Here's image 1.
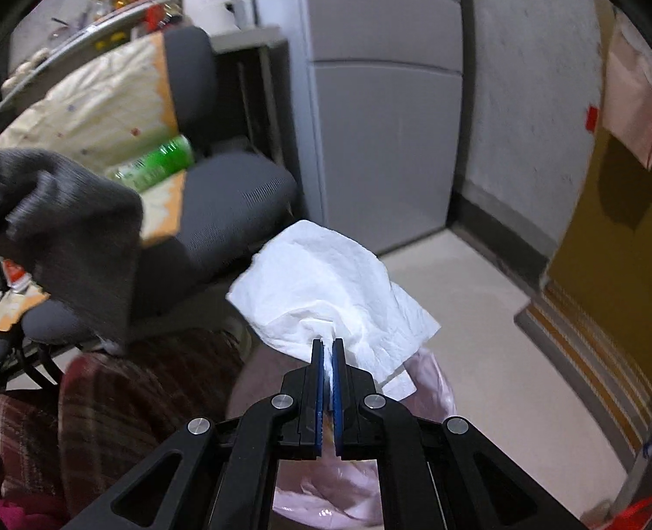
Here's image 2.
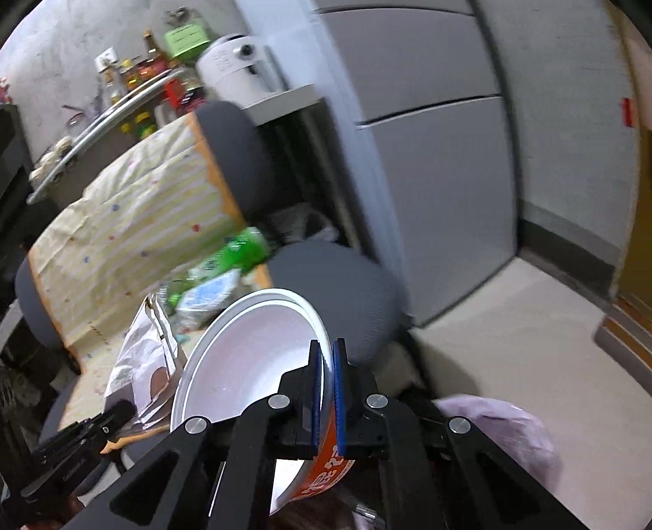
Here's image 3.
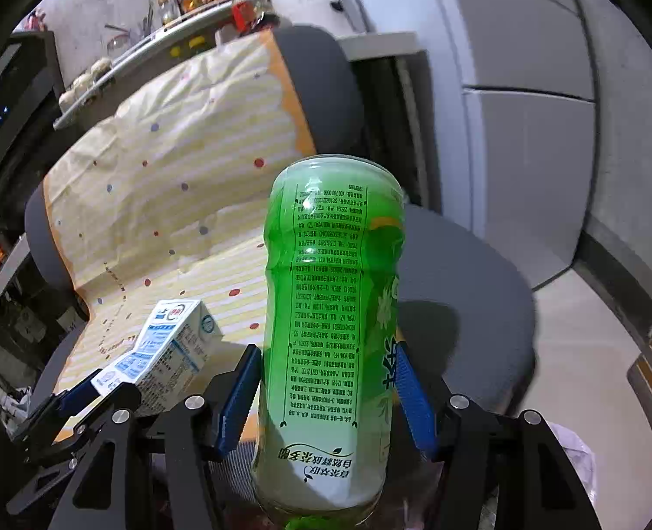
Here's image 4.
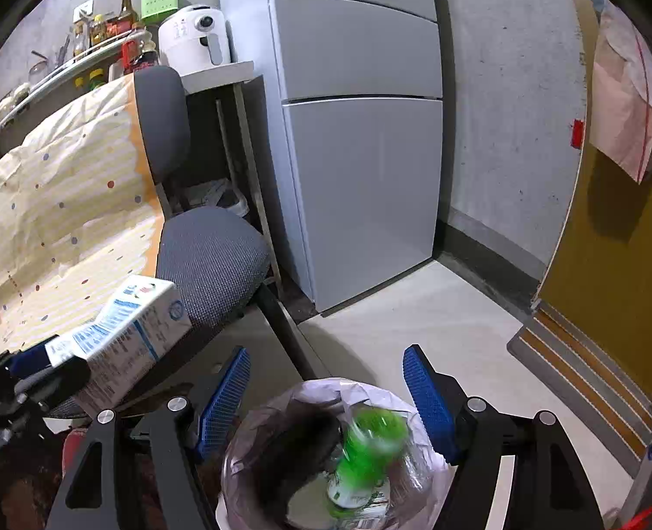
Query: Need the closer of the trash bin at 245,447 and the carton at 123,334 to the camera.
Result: The nearer to the camera, of the trash bin at 245,447 and the carton at 123,334, is the carton.
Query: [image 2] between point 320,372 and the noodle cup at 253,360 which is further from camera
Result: For point 320,372 versus the noodle cup at 253,360, the deeper object is the noodle cup at 253,360.
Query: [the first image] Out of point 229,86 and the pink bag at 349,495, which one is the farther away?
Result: Of point 229,86 and the pink bag at 349,495, the more distant from the viewpoint is point 229,86.
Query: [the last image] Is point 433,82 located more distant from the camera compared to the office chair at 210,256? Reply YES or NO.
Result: YES
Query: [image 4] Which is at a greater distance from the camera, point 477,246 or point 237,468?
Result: Comparing point 477,246 with point 237,468, the object at greater depth is point 477,246.
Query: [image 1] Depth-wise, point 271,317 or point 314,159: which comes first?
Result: Between point 271,317 and point 314,159, the lens is nearest to point 271,317.
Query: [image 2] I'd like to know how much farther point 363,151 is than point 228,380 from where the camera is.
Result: Point 363,151 sits deeper in the scene than point 228,380, by 15.2 in.
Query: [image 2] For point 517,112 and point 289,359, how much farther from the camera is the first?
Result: The depth gap between point 289,359 and the farther point 517,112 is 17.0 in.
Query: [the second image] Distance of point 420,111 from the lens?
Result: Point 420,111 sits 19.6 in from the camera.
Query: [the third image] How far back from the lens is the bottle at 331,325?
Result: The bottle at 331,325 has a depth from the camera of 3.6 in.
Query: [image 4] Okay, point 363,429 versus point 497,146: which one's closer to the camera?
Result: Comparing how far point 363,429 and point 497,146 are from the camera, the nearer is point 363,429.
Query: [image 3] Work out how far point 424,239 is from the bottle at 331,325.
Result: Taking depth into account, point 424,239 and the bottle at 331,325 are 8.9 in apart.
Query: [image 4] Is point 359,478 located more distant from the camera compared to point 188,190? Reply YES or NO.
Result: NO
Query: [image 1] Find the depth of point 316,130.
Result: The distance between the lens and point 316,130 is 22.4 in.
